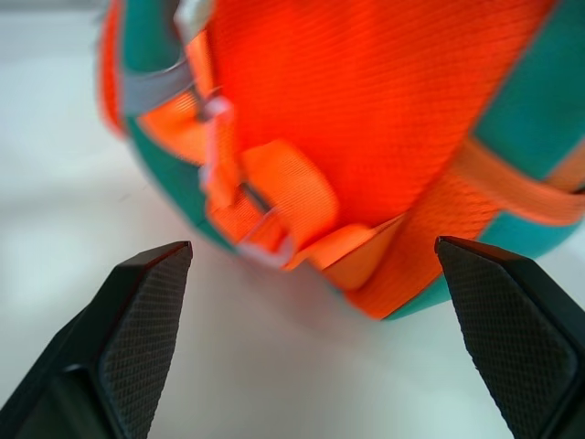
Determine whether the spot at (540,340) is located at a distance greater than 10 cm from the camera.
nope
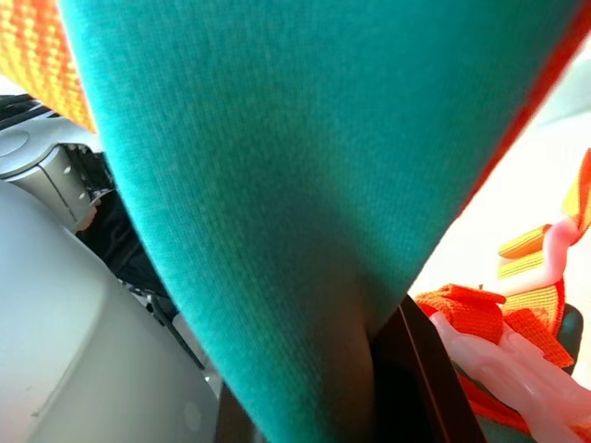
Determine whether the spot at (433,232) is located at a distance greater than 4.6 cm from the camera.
yep
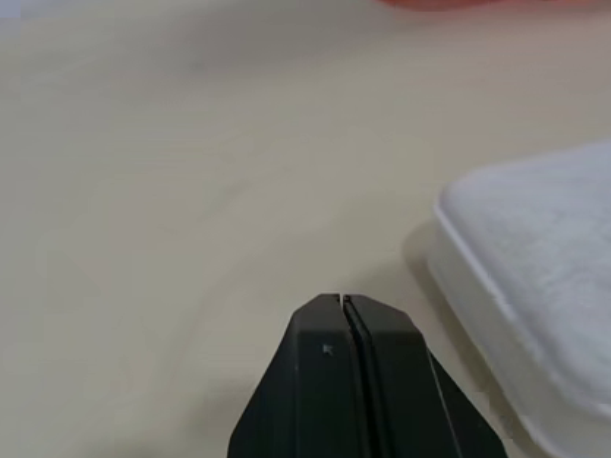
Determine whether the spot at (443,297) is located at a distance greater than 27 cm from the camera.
nope
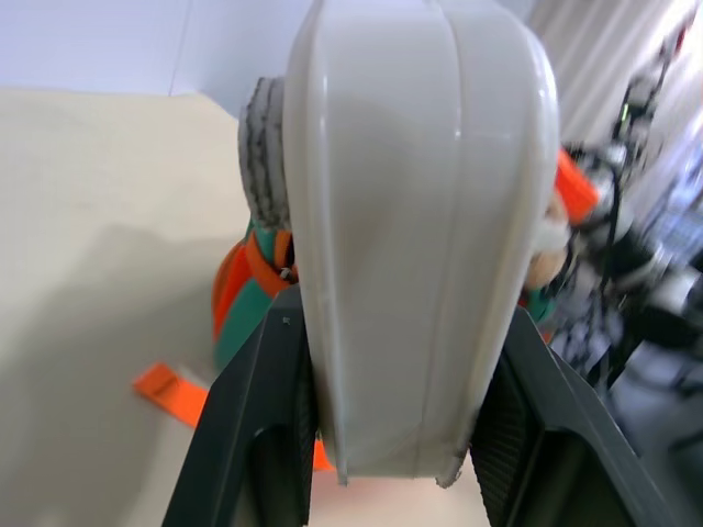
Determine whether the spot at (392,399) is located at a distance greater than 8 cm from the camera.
nope
